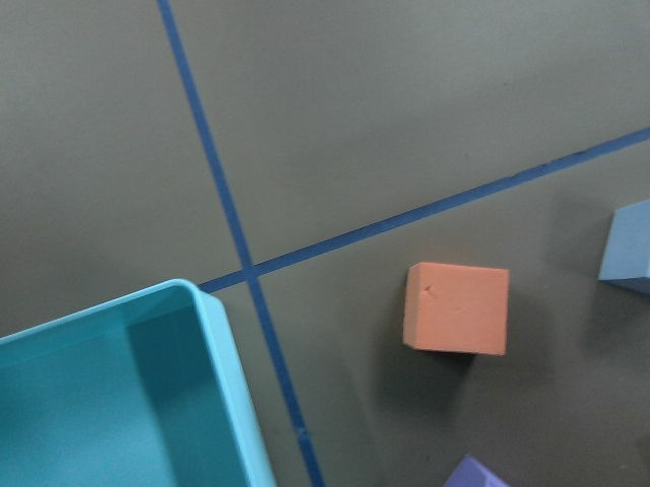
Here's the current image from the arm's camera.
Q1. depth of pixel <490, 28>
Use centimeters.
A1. Estimated at 41.6 centimeters.

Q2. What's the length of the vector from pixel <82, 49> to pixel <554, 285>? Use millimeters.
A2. It comes to 454 millimeters.

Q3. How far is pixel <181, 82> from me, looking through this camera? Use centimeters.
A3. The depth is 41.2 centimeters.

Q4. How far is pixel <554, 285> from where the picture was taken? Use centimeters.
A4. It's about 39.2 centimeters away.

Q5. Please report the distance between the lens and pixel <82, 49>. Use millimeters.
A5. Estimated at 415 millimeters.

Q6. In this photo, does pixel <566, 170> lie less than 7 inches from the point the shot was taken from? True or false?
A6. False

